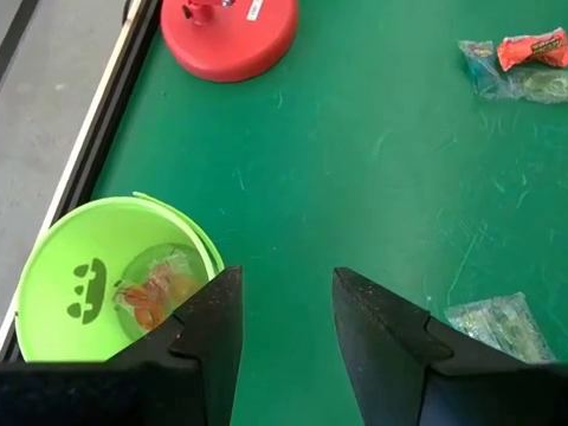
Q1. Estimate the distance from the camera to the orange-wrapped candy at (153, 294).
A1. 34.5 centimetres

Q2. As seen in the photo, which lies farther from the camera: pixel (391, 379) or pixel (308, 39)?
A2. Pixel (308, 39)

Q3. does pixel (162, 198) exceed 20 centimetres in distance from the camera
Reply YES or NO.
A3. YES

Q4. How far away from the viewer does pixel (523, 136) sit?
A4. 38.1 centimetres

